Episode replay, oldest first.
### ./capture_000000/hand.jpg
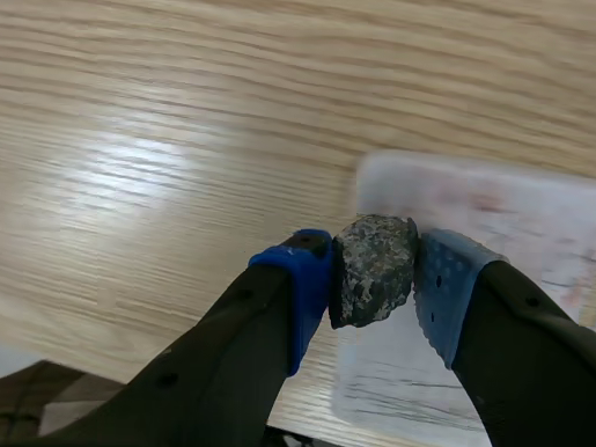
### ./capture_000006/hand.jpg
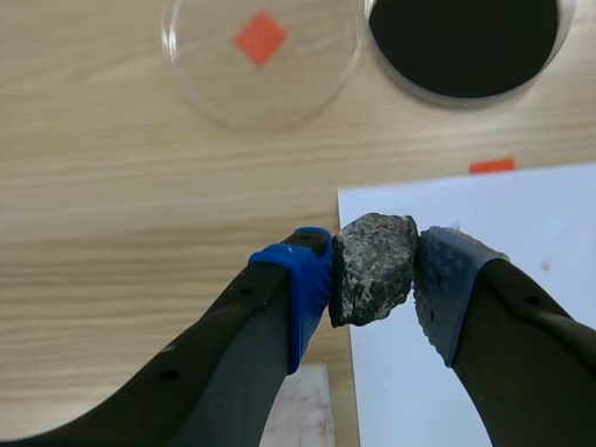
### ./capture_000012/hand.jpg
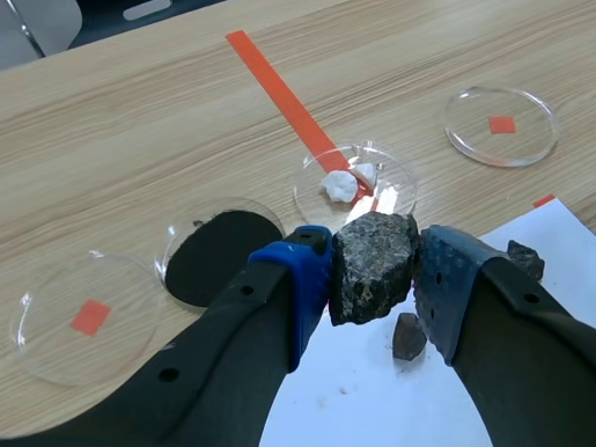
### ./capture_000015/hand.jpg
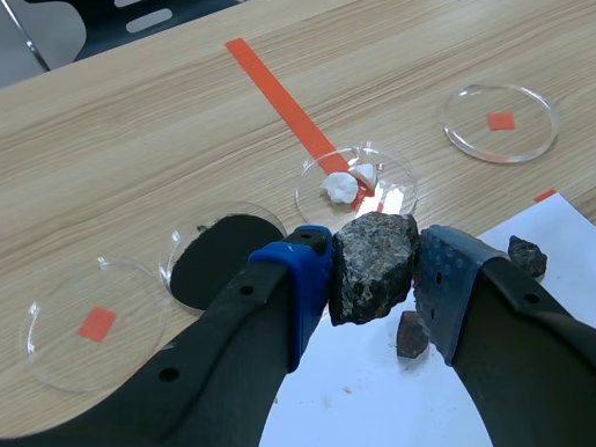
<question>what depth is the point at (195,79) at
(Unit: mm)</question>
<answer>434</answer>
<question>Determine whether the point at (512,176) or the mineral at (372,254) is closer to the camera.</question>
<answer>mineral at (372,254)</answer>
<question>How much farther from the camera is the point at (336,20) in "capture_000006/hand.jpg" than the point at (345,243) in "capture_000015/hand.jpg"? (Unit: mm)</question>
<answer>65</answer>
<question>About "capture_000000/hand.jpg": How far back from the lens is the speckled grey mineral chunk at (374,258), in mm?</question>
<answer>121</answer>
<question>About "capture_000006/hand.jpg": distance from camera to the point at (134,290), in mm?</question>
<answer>212</answer>
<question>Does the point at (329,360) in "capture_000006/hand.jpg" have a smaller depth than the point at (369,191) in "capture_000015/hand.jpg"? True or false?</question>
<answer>True.</answer>
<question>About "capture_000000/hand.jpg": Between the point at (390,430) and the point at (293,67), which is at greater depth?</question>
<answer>point at (390,430)</answer>
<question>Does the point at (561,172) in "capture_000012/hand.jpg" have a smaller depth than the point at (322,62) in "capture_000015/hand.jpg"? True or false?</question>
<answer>True.</answer>
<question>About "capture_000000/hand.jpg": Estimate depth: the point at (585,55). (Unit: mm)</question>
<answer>92</answer>
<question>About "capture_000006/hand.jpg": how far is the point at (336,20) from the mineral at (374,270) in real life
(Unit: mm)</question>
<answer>129</answer>
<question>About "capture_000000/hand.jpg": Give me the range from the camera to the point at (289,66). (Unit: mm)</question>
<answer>112</answer>
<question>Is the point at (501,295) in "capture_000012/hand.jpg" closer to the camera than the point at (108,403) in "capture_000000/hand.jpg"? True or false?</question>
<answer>False.</answer>
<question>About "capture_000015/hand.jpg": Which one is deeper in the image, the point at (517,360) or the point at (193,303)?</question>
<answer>point at (193,303)</answer>
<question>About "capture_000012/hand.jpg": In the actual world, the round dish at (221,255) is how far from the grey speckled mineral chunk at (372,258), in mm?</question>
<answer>183</answer>
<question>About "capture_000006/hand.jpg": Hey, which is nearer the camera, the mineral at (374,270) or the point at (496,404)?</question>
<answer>point at (496,404)</answer>
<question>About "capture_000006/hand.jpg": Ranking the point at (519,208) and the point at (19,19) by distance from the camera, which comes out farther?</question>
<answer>point at (19,19)</answer>
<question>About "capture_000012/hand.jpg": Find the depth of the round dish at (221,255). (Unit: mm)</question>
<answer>303</answer>
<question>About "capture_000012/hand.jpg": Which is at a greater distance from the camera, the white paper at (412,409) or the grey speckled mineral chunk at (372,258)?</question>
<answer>white paper</answer>
